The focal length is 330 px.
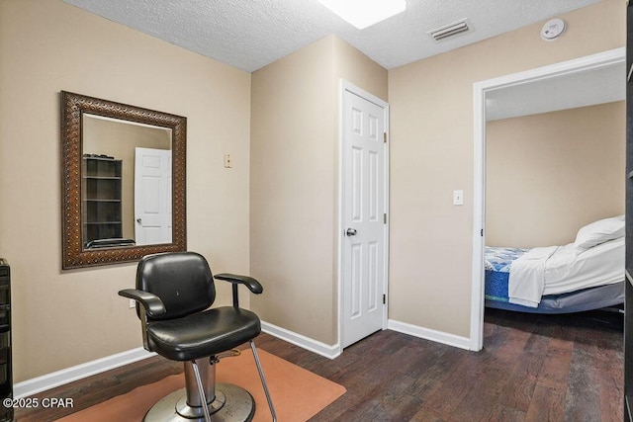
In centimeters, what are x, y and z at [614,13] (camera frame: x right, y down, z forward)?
(188, -125, 206)

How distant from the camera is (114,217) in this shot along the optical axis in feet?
7.70

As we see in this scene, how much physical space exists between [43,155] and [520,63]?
3.33 metres

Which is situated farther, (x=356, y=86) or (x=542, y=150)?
(x=542, y=150)

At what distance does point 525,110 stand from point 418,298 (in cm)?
329

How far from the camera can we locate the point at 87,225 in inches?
87.2

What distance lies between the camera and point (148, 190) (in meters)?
2.52

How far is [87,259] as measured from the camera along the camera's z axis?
7.25 ft

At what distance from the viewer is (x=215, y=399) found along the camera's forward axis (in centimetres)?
183

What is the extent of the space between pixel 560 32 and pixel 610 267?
2186mm

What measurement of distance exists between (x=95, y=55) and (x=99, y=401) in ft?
7.28

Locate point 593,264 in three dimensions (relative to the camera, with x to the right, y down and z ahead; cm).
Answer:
(261, 50, 307)

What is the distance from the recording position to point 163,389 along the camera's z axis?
6.61 feet

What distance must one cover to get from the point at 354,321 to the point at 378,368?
460 mm

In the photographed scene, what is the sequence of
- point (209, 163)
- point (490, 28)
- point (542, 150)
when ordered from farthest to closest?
point (542, 150)
point (209, 163)
point (490, 28)

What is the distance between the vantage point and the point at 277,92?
2.94 meters

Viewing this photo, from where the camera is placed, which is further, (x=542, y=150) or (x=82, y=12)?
(x=542, y=150)

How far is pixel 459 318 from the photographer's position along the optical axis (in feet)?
8.82

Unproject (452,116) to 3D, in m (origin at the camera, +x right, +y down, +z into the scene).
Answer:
(1.14, -0.79, 2.73)

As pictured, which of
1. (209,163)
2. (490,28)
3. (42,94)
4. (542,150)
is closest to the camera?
(42,94)

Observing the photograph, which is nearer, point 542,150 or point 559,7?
point 559,7

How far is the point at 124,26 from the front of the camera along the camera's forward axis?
236cm

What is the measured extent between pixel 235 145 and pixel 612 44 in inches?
113
